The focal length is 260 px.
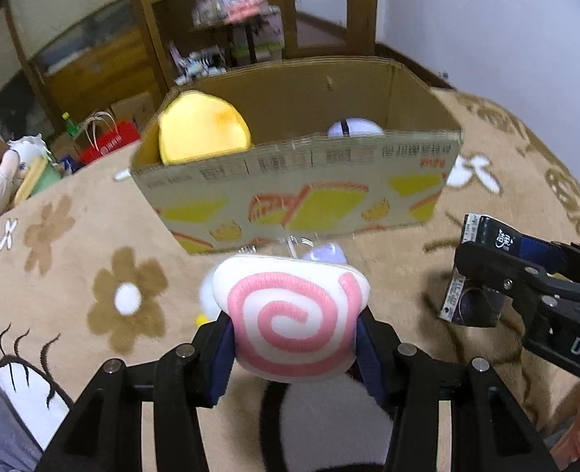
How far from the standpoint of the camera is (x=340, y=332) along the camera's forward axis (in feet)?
0.316

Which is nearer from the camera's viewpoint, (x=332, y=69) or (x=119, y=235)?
(x=332, y=69)

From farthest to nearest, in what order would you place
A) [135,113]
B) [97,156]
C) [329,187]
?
1. [135,113]
2. [97,156]
3. [329,187]

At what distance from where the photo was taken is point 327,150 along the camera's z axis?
5.81 inches

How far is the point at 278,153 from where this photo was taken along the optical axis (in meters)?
0.146

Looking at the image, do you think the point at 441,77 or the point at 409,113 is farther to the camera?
the point at 441,77

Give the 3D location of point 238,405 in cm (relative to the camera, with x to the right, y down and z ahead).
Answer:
(-4.0, 13.0, 16.4)

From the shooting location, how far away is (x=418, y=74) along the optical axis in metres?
1.346

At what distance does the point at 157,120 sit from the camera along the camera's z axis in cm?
18.5

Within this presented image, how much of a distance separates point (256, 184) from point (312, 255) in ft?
0.252

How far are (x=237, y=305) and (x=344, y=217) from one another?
0.454 ft

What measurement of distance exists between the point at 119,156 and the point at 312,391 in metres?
0.433

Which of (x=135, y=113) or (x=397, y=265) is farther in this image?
(x=135, y=113)

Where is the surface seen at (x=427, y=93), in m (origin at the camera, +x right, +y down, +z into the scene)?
(0.122, -0.128, 0.181)

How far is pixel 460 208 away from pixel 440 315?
163 mm

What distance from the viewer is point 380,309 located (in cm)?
19.5

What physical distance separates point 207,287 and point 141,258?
0.112 m

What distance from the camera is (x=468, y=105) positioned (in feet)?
1.147

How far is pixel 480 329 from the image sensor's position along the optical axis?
17.0 centimetres

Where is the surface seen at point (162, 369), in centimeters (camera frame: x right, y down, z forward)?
(-3.9, 4.1, 6.4)

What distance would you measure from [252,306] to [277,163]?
0.092 m

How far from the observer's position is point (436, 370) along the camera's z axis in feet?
0.201

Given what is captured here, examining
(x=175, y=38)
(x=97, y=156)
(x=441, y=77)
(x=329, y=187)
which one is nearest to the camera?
(x=329, y=187)
